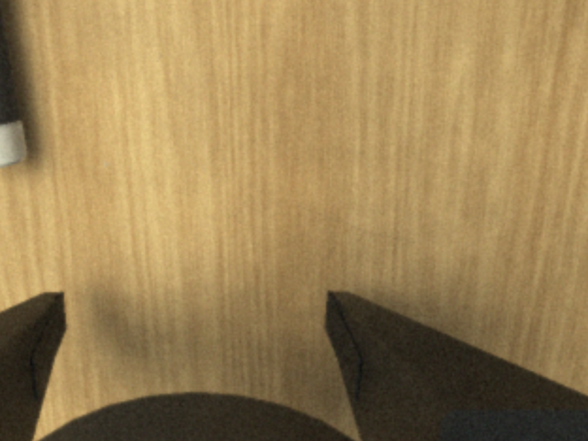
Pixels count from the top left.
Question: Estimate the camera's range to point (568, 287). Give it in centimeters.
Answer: Maybe 16.9 centimeters.

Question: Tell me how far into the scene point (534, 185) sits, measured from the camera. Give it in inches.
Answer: I'd estimate 6.2 inches.

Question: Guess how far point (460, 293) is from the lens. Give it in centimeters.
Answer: Estimated at 16.6 centimeters.

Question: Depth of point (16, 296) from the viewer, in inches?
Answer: It's roughly 5.9 inches from the lens.

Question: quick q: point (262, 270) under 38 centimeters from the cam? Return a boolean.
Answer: True

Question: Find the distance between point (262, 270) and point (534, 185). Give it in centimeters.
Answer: Around 7.4 centimeters, point to point.

